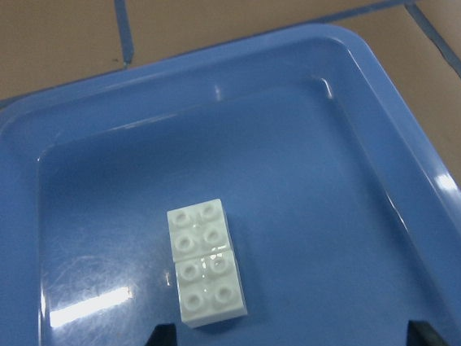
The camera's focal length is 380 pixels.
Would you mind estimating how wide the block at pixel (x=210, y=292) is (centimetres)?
Approx. 3.3 centimetres
